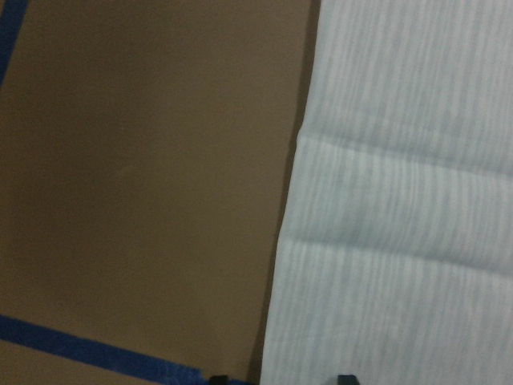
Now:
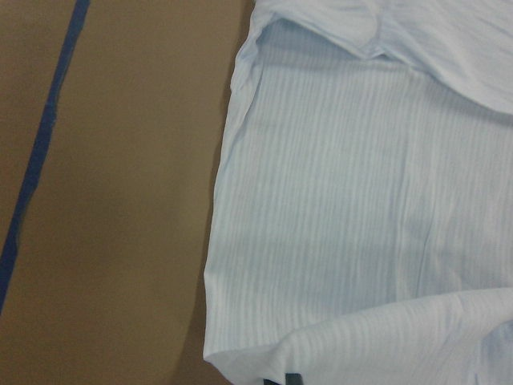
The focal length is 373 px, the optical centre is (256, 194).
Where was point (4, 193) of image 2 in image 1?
out of view
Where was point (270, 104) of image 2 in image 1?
out of view
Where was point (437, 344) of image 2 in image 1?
out of view
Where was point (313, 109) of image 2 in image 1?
out of view
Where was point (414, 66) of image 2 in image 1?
out of view
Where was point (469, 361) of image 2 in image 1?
out of view
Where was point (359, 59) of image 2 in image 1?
out of view
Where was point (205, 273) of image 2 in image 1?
[321, 14]
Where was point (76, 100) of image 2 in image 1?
out of view
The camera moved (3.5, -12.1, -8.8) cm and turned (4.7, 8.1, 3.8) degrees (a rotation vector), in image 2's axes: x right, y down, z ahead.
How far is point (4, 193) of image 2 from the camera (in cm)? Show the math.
Match in image 1: out of view, so can't triangulate
Estimated depth ≈ 24.5 cm
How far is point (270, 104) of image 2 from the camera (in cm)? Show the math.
Match in image 1: out of view, so can't triangulate
Estimated depth ≈ 28.3 cm
